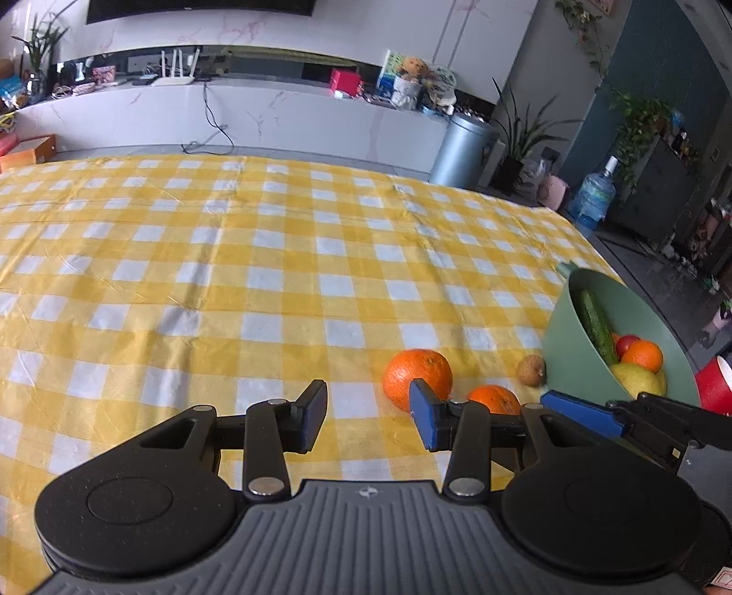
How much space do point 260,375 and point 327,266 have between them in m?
0.133

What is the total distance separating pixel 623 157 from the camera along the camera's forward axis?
75.08 inches

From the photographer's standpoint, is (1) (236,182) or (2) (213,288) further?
(1) (236,182)

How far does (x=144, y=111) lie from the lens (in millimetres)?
1149

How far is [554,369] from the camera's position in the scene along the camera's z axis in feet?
0.815

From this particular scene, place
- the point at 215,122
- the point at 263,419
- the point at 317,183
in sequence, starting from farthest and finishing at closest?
the point at 215,122
the point at 317,183
the point at 263,419

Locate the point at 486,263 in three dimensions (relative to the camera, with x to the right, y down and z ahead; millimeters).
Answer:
(146, -51, 399)

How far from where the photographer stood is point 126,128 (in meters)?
1.169

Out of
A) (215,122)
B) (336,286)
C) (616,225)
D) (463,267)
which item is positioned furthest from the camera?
(616,225)

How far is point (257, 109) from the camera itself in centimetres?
133.1

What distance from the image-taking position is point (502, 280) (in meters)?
0.382

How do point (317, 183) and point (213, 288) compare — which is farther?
point (317, 183)

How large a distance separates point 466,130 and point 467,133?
1.6cm

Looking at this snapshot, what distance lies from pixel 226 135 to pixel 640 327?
167.6cm

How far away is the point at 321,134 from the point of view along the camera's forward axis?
4.901 feet

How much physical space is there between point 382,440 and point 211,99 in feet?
5.299

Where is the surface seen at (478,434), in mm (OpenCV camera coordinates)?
(29, 34, 81)

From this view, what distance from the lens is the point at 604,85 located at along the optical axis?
1.591 meters

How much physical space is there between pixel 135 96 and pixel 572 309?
178.5cm

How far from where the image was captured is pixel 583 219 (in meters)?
2.121

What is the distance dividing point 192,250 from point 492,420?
0.285m

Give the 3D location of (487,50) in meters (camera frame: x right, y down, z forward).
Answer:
(0.690, -1.473, 1.468)

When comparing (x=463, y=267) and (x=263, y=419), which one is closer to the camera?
(x=263, y=419)
